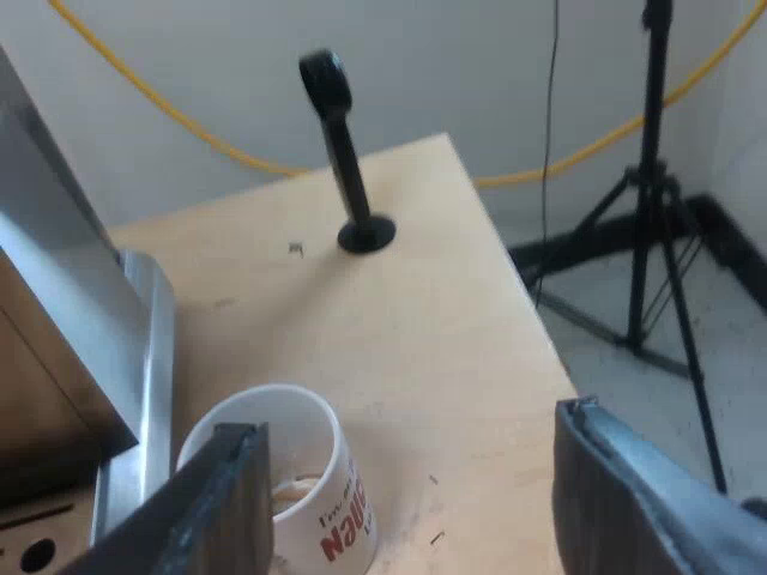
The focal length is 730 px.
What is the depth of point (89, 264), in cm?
43.1
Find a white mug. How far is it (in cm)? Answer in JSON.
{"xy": [314, 495], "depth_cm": 33.3}
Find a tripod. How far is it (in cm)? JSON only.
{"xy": [653, 228], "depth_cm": 120.5}
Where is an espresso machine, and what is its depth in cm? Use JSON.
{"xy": [72, 324], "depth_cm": 38.6}
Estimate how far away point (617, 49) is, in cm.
124.8
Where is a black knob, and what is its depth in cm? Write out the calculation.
Position in the image: (344, 156)
Edge pixels: (308, 55), (372, 252)
Apparent span = √((372 - 308)² + (252 - 55)²) = 207 px
True span ≈ 16.2 cm
Depth = focal length × true span / apparent span = 730 × 16.2 / 207 = 57.1 cm
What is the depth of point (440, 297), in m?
0.539
